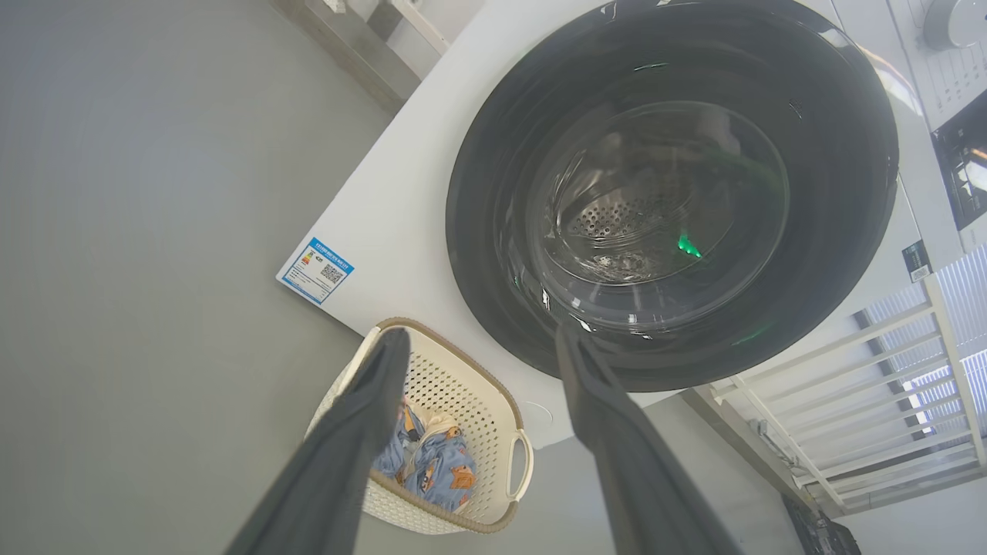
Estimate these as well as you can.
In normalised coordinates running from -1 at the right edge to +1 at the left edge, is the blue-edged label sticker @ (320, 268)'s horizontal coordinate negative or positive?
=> positive
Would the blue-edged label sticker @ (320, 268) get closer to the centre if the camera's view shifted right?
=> no
